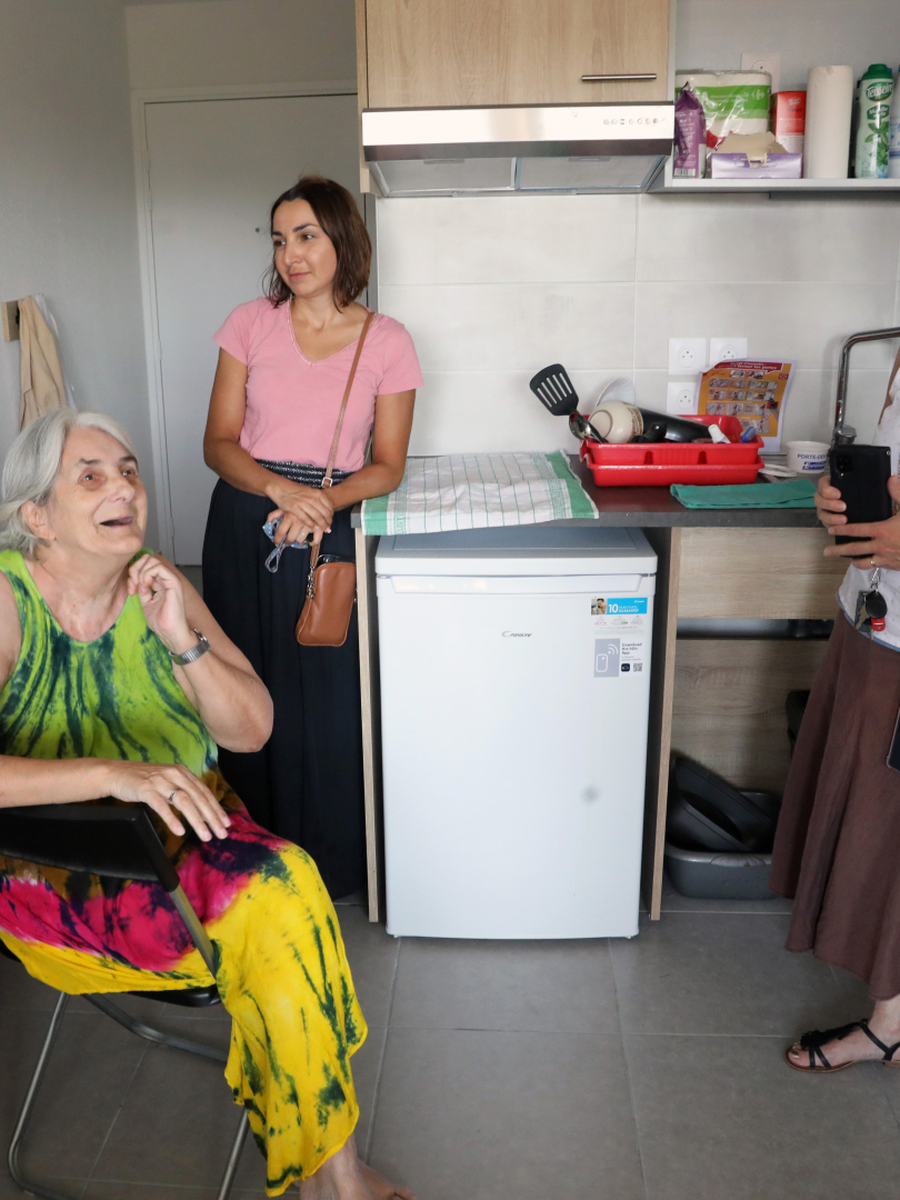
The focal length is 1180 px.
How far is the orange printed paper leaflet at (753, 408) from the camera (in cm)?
274.6
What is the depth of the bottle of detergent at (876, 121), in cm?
245.3
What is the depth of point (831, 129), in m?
2.465
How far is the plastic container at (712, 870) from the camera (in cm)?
254.1
